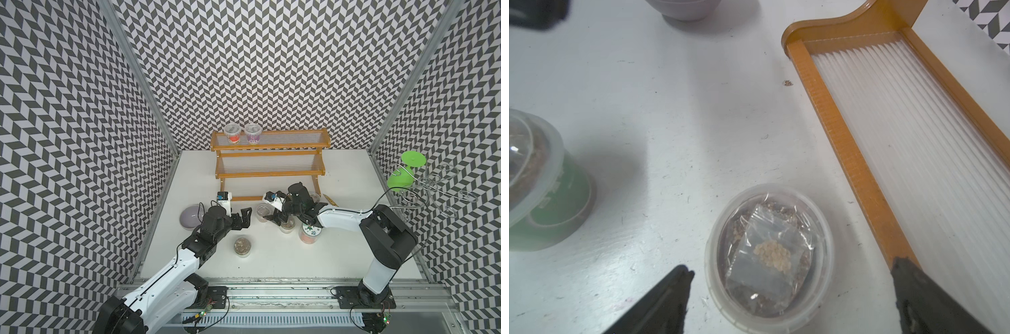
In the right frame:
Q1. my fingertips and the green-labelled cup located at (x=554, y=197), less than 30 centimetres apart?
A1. yes

